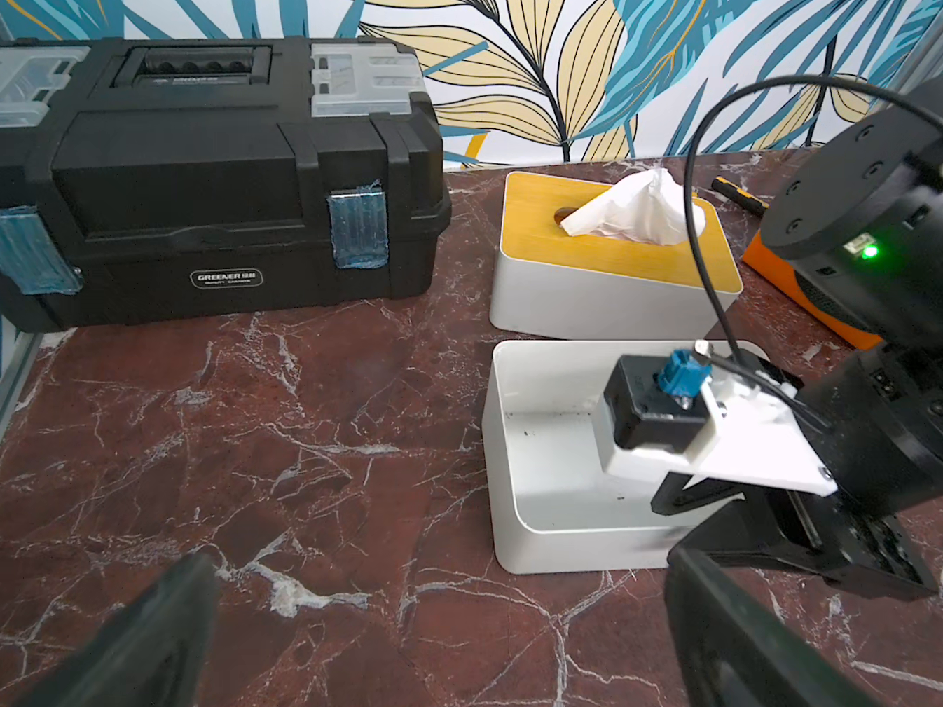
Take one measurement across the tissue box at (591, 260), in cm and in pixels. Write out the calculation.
Real span ≈ 17.4 cm
Opposite edges: (498, 249), (697, 274)
Span in the image = √((697 - 498)² + (274 - 249)²) = 201 px
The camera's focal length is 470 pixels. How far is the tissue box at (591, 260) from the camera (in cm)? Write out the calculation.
Depth = focal length × real span / span in the image = 470 × 17.4 / 201 = 40.7 cm
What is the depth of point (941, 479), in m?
0.179
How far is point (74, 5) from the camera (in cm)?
47.2
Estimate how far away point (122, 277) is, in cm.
40.2
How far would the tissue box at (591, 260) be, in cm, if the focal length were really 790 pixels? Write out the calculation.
Depth = focal length × real span / span in the image = 790 × 17.4 / 201 = 68.4 cm
